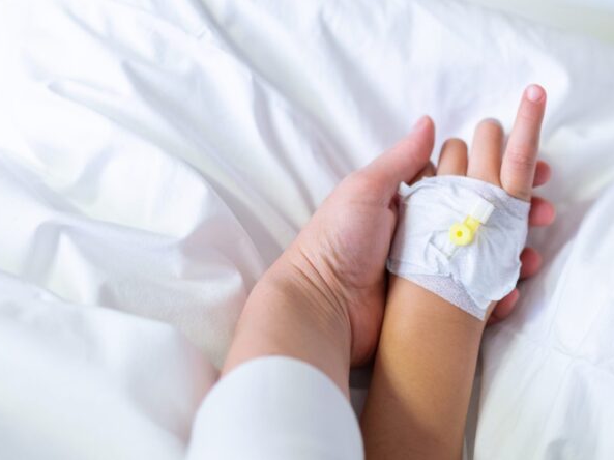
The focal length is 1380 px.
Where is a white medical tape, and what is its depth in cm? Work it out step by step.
Position in the image: (460, 240)
Edges: (400, 199), (518, 279)
Apparent size = √((518 - 400)² + (279 - 199)²) = 143 px
Actual size ≈ 6.6 cm
Depth = focal length · actual size / apparent size = 1380 · 6.6 / 143 = 63.7 cm
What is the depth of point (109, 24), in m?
0.70
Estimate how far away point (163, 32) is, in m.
0.70
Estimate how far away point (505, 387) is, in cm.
62.1
